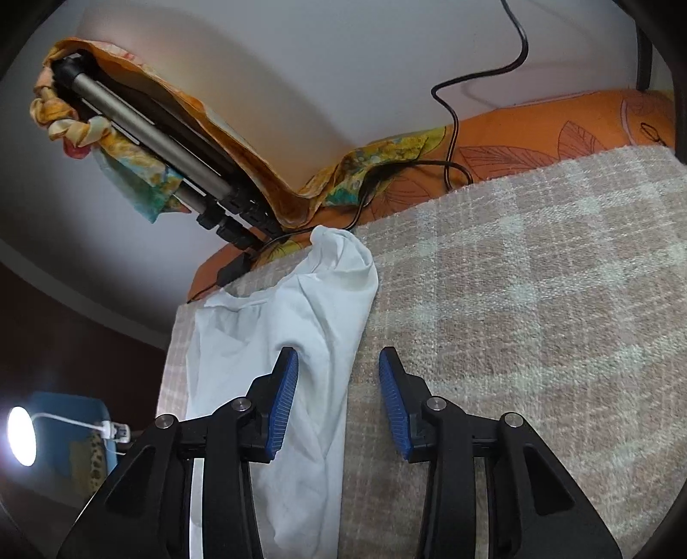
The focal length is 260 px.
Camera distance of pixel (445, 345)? 10.9cm
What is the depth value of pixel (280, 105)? 17.5cm
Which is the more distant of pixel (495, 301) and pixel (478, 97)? pixel (478, 97)
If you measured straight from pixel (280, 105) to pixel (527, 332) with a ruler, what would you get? 22.4cm
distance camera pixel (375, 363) 12.8cm
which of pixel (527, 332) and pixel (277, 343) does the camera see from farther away pixel (277, 343)
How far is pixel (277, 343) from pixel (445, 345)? 7.9cm
